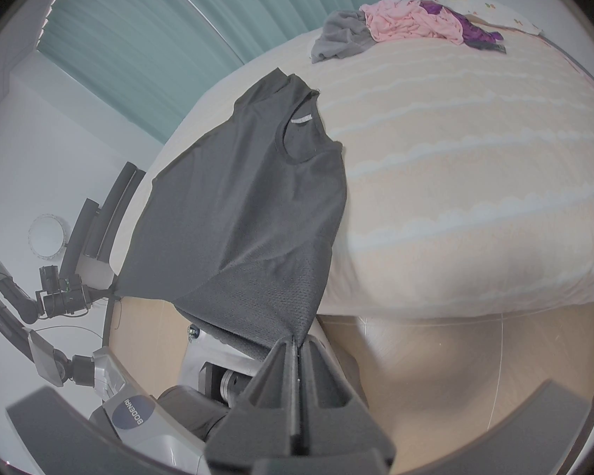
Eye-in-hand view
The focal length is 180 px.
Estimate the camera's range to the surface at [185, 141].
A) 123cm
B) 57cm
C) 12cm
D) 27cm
B
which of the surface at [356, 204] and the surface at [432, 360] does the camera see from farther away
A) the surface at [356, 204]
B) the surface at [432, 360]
B
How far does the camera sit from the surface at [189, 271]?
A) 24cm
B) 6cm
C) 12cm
A
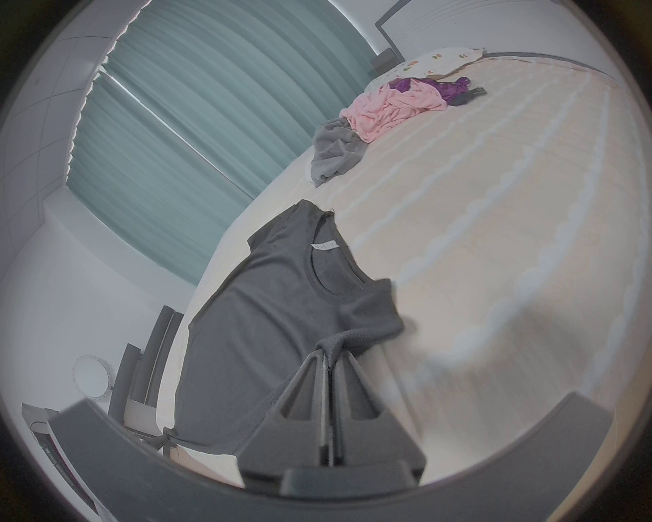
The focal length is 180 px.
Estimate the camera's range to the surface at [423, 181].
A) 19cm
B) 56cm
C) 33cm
A
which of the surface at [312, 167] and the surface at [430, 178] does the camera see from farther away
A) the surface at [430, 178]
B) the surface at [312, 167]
B
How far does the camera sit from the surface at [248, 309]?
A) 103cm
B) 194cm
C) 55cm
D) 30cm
D
